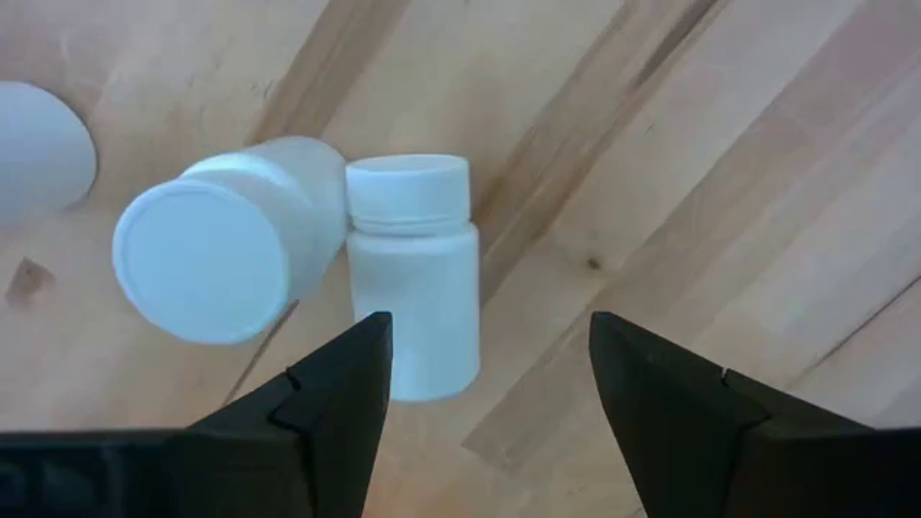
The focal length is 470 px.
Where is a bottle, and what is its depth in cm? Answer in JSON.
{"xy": [410, 243], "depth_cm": 13.1}
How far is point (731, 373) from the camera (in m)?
0.073
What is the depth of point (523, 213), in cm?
16.5
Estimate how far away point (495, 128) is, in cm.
15.5
